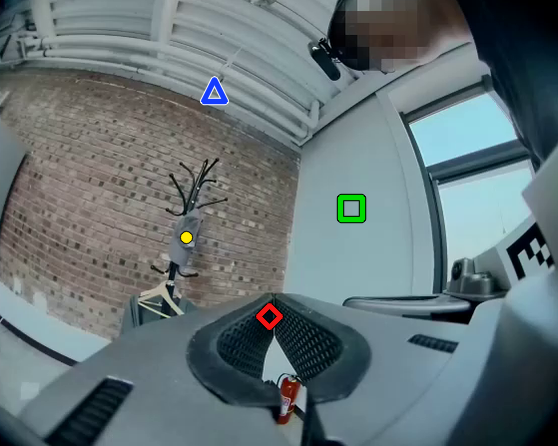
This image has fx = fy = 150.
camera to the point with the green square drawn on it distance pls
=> about 1.110 metres
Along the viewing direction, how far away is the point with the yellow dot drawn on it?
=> about 0.620 metres
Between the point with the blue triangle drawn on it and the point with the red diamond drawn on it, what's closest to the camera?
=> the point with the red diamond drawn on it
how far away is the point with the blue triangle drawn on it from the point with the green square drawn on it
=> about 1.618 metres
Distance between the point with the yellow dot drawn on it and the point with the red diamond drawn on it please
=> about 0.669 metres
